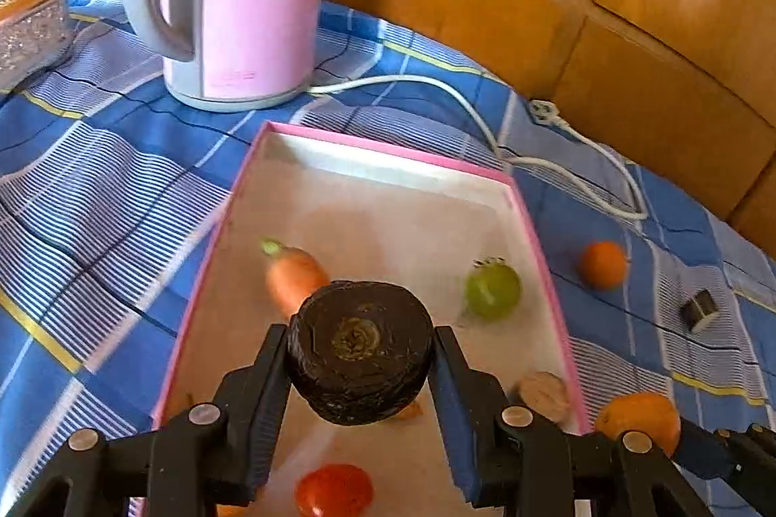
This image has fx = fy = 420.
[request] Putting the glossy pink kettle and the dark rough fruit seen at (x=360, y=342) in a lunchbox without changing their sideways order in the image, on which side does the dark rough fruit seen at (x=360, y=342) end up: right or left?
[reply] right
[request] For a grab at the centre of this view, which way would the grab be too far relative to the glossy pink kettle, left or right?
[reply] right
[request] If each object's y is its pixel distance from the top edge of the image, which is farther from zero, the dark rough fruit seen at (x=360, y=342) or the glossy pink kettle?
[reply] the dark rough fruit
